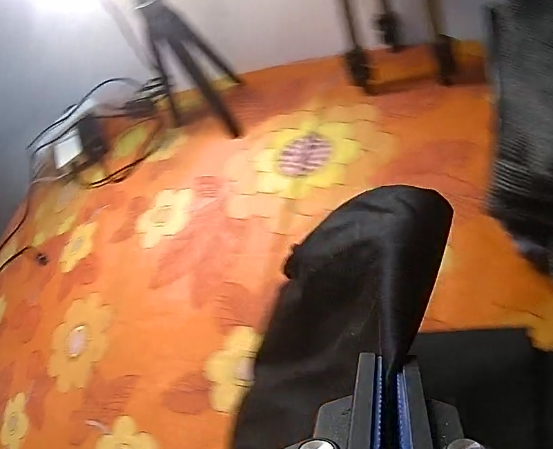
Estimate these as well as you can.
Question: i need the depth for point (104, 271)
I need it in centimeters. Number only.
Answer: 41.7

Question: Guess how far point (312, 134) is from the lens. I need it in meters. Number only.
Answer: 0.402

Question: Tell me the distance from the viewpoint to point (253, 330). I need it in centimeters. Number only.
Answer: 30.1

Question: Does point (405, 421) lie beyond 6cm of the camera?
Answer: Yep.

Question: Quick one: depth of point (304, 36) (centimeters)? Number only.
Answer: 50.1

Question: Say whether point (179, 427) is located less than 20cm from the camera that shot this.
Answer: Nope.

